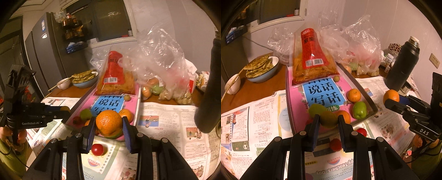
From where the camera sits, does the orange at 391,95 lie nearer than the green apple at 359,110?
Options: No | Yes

Yes

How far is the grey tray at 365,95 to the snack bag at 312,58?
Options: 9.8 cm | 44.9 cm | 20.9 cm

20.9 cm

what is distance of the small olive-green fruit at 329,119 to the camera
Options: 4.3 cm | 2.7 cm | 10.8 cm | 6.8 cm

10.8 cm

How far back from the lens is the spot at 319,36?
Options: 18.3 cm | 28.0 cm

28.0 cm

